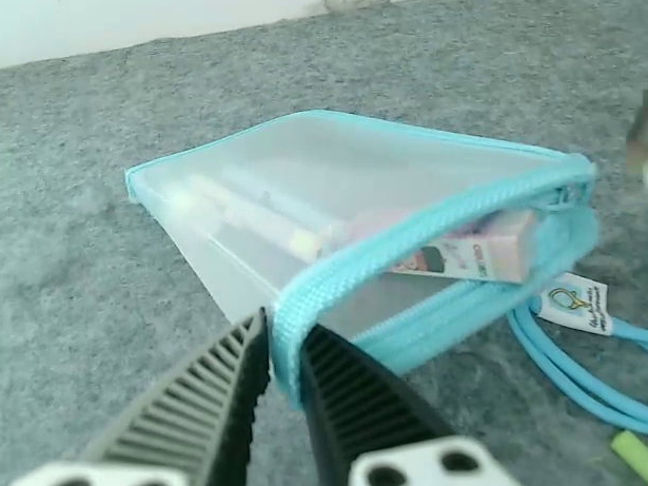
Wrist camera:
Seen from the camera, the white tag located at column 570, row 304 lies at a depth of 21.1 cm.
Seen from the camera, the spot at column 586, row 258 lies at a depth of 22.7 cm.
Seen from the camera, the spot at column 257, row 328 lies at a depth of 11.6 cm.
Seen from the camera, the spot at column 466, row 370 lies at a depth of 19.9 cm.
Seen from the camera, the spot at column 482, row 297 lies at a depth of 14.6 cm.
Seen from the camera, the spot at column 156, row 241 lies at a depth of 26.0 cm.
